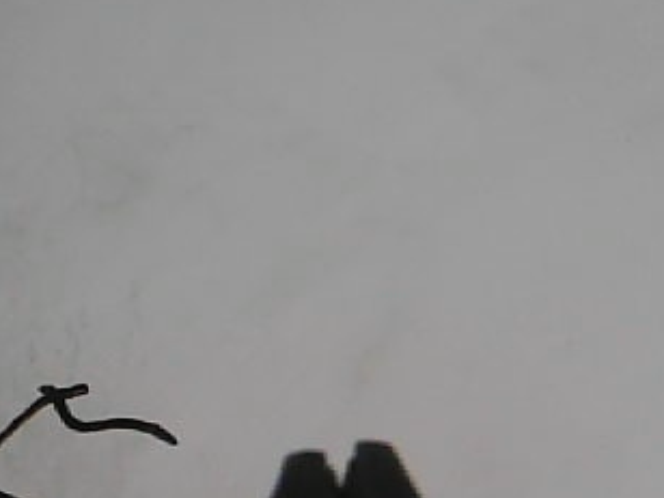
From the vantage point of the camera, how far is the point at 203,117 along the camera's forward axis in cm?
45.0

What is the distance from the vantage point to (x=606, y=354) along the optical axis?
1.142 feet

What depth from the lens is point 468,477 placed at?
0.336 m

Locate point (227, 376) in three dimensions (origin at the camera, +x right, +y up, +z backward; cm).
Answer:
(-3.7, -4.5, -37.6)

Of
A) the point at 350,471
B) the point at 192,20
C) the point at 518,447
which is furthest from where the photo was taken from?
the point at 192,20

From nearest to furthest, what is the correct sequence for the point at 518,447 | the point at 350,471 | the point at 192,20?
1. the point at 350,471
2. the point at 518,447
3. the point at 192,20

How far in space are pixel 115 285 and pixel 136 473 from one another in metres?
0.080

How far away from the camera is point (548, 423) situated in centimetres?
34.0

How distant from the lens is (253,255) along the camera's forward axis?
0.403m

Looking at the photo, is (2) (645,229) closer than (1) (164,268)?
Yes

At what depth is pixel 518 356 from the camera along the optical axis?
13.96 inches

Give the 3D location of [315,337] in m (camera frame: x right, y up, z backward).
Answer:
(-0.006, -0.032, -0.377)

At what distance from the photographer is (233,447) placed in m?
0.361

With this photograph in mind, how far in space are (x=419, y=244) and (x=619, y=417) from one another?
97mm

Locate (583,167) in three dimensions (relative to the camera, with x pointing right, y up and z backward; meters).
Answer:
(0.093, 0.030, -0.390)

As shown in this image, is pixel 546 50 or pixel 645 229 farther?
pixel 546 50

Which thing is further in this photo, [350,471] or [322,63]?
[322,63]

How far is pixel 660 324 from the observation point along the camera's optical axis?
1.146ft

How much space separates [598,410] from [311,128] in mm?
167

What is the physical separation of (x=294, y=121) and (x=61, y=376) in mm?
137

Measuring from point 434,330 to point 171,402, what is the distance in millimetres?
97

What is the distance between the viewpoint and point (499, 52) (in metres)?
0.430

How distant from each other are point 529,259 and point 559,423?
0.207 ft
